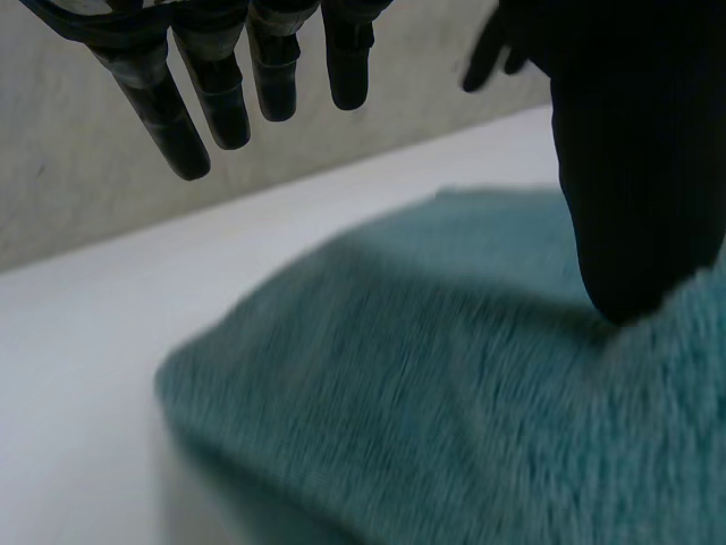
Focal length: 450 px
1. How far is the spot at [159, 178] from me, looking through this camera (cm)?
around 57.1 centimetres
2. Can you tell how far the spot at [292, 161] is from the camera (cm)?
around 65.2 centimetres
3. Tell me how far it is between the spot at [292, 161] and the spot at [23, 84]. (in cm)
around 31.8 centimetres
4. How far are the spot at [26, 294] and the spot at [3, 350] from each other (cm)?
around 12.4 centimetres
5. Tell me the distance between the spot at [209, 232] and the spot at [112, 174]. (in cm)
around 15.2 centimetres
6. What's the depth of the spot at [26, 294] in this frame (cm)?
around 44.0 centimetres
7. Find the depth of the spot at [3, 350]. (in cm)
around 33.9 centimetres
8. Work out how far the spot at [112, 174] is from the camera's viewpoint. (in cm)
around 54.4 centimetres
